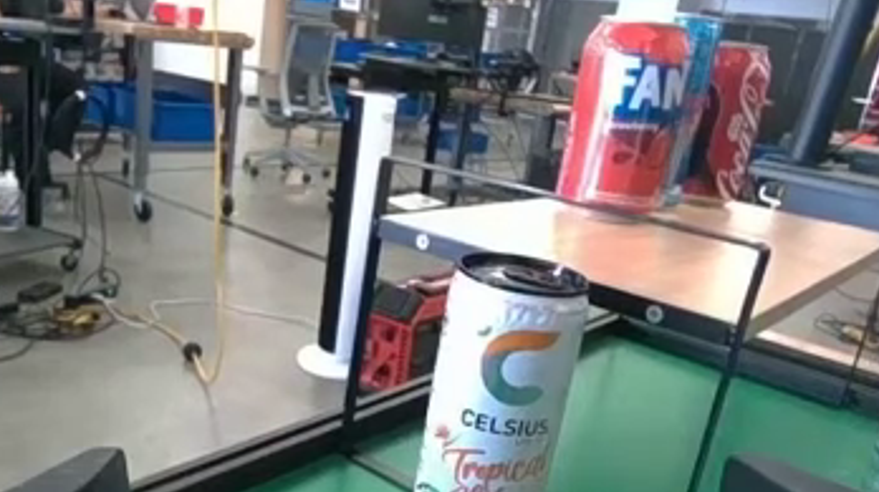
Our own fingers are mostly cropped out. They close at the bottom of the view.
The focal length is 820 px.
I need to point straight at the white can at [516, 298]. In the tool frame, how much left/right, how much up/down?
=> It's 5 centimetres to the right and 4 centimetres down.
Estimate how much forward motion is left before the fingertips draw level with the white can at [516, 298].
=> Still 20 centimetres.
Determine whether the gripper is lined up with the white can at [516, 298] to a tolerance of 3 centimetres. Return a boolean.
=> false
